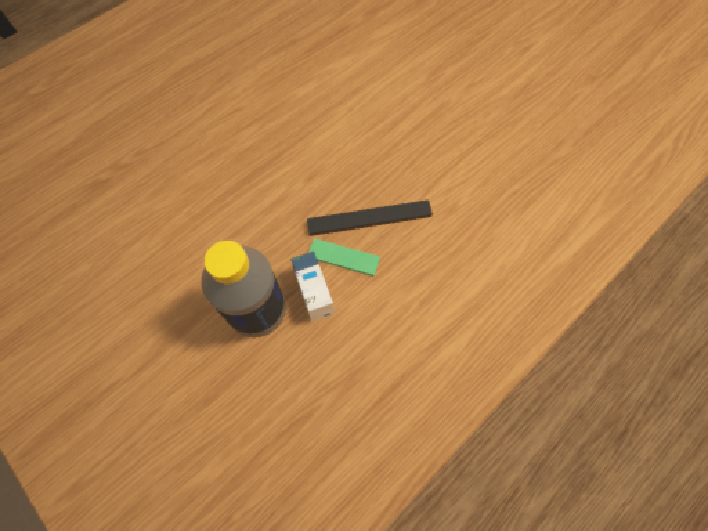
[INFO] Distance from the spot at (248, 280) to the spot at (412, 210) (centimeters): 20.4 centimeters
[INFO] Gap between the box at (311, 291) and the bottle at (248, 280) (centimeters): 1.7 centimeters
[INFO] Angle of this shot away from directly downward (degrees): 24 degrees
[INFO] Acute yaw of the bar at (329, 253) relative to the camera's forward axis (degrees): 72 degrees
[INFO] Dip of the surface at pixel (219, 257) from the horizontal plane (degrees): 0 degrees
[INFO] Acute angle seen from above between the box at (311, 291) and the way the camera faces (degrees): 19 degrees
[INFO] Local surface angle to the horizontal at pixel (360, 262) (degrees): 1 degree
